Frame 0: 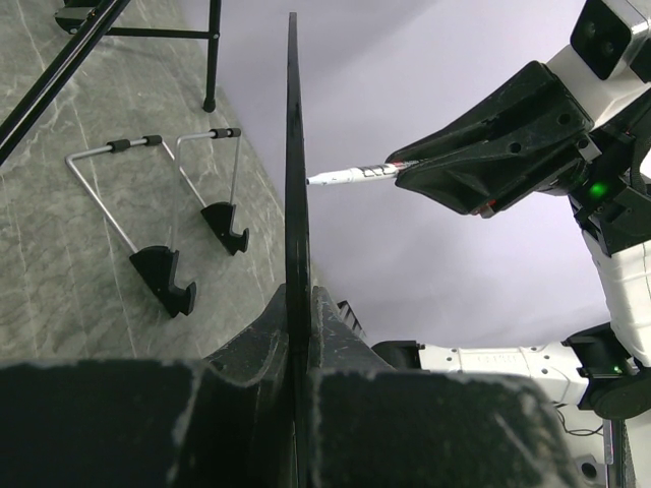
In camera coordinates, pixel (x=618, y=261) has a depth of 15.0 inches.
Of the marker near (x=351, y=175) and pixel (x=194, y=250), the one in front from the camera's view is the marker near (x=351, y=175).
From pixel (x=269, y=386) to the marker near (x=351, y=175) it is 8.1 inches.
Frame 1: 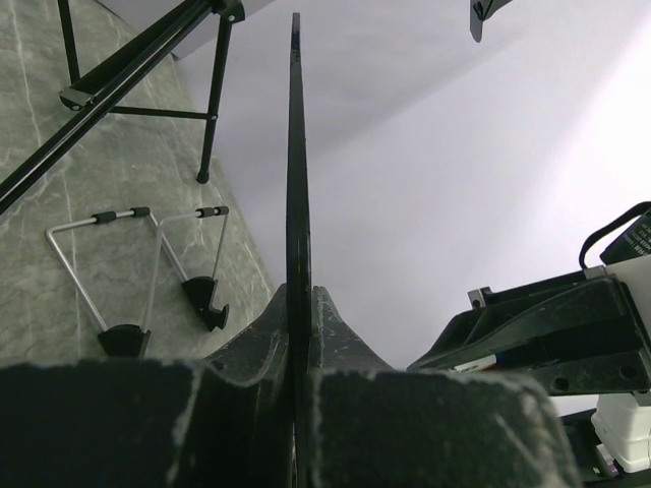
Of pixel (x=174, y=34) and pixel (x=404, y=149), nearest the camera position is pixel (x=174, y=34).
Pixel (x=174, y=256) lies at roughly 19.6 inches from the camera.
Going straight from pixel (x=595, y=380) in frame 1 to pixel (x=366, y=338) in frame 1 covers 22.5 inches.
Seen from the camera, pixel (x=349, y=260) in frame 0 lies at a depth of 31.8 inches.
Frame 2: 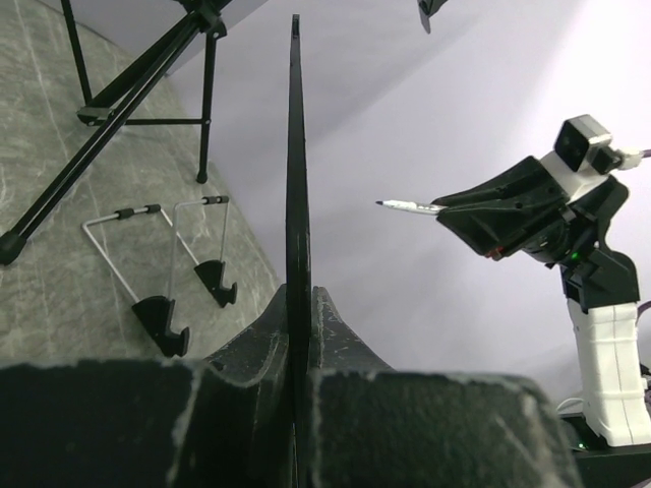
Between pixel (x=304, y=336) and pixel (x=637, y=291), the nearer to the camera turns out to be pixel (x=304, y=336).
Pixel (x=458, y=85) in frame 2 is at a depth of 30.4 inches.
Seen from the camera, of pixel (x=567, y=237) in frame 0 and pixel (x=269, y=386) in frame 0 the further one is pixel (x=567, y=237) in frame 0.
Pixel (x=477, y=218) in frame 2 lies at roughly 15.6 inches from the camera.
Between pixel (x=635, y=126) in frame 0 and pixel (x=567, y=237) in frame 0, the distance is 17.6 inches.
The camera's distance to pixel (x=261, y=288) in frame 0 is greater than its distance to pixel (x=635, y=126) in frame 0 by 9.2 inches.
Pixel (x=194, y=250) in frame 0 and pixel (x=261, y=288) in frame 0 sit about 5.0 inches from each other.
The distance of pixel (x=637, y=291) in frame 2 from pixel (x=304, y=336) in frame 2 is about 19.9 inches.
